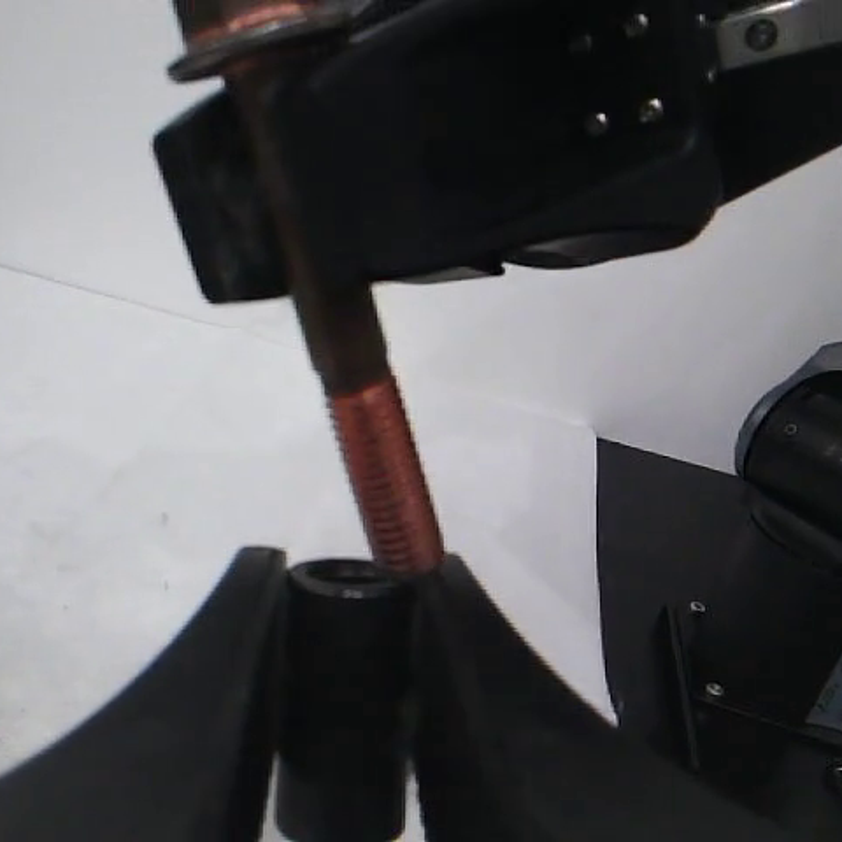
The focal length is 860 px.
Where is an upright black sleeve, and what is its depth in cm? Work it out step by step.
Position in the image: (344, 704)
Endpoints: (281, 698), (408, 704)
Size in the image = sqrt((408 - 281)^2 + (704 - 698)^2) = 127 px
Actual size ≈ 1.6 cm
Depth = focal length * actual size / size in the image = 860 * 1.6 / 127 = 10.8 cm
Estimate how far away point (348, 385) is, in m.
0.10
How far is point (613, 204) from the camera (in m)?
0.12
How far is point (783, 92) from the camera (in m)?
0.13
